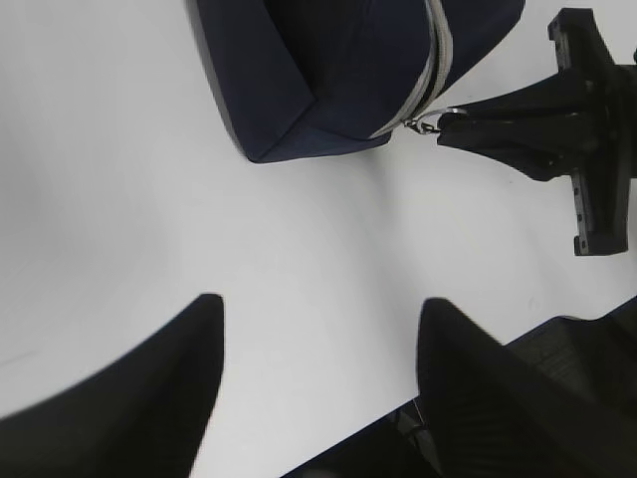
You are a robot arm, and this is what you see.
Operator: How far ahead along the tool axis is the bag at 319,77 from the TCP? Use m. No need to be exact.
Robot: 0.17 meters
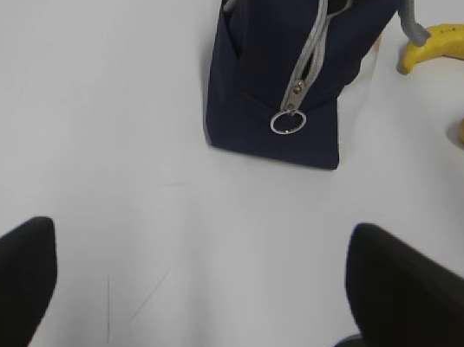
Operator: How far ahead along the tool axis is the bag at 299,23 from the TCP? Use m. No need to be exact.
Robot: 0.25 meters
